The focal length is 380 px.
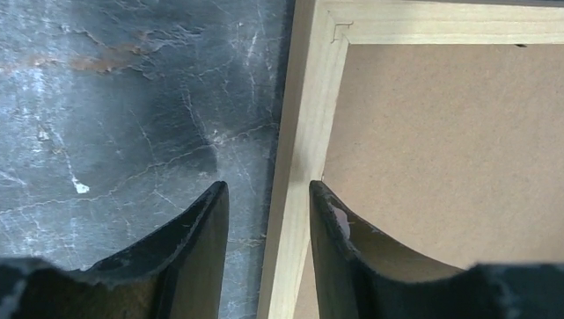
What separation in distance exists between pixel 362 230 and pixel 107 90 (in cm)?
9.2

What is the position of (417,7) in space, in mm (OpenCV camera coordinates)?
(47, -53, 130)

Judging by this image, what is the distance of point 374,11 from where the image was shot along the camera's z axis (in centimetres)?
12.6

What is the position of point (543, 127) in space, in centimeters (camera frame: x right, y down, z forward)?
(14.2, -1.7, 20.9)

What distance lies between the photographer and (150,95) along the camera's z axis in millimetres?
129

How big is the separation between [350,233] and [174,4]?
0.284 ft

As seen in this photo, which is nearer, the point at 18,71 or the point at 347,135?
the point at 18,71

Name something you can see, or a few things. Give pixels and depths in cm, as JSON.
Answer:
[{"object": "wood strip", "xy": [307, 105], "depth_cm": 13.8}]

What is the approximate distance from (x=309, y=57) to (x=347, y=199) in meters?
0.08

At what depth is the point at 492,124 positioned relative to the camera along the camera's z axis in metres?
0.19

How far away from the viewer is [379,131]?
0.554 ft

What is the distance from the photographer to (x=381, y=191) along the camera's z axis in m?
0.19

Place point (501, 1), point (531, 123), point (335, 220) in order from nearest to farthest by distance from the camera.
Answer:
point (335, 220)
point (501, 1)
point (531, 123)

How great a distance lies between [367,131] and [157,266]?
118mm

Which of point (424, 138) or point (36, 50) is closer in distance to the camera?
point (36, 50)

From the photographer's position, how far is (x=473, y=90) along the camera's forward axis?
0.17m

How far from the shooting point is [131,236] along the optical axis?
16.0 centimetres

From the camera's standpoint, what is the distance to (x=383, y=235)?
91 mm
